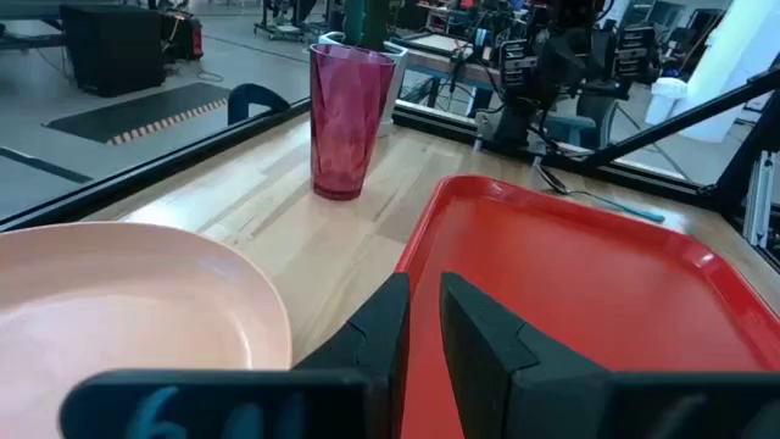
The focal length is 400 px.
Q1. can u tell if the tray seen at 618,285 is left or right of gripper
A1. right

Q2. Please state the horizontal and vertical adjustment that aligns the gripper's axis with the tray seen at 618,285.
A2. 22.7 cm to the right, 14.8 cm down

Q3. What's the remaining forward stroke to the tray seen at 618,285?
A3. about 27.1 cm

